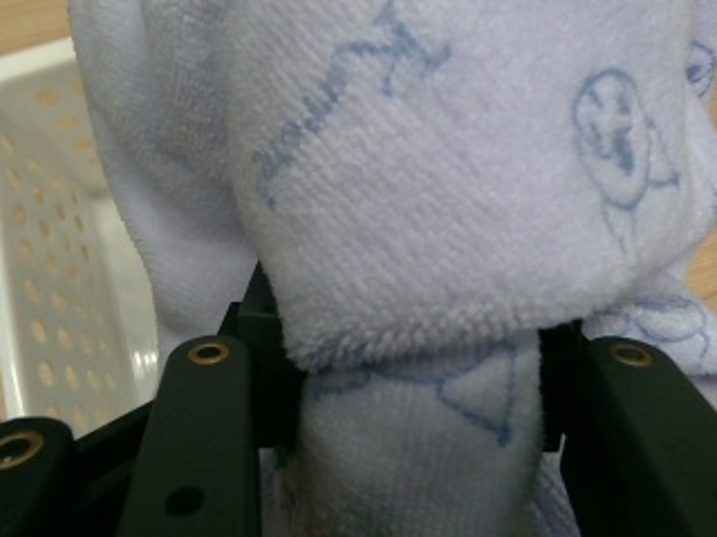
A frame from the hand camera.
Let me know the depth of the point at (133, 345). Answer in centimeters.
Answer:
22.5 centimeters or so.
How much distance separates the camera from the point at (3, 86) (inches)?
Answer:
About 6.8 inches from the camera.
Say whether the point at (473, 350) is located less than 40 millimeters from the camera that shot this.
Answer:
No
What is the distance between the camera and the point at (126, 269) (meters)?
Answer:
Looks like 0.234 meters.
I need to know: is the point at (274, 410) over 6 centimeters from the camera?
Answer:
Yes
